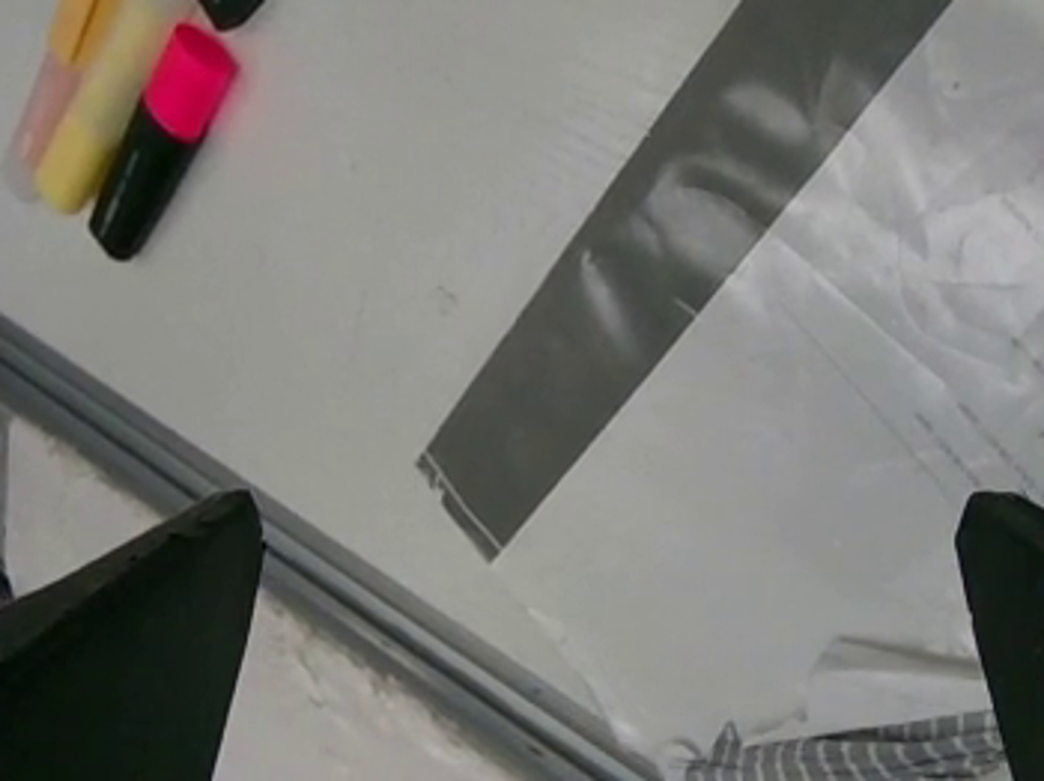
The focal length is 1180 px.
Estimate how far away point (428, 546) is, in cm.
41.2
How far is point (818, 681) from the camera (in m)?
0.30
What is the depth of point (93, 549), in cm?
52.1
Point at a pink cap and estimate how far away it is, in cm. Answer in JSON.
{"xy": [198, 67], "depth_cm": 39.8}
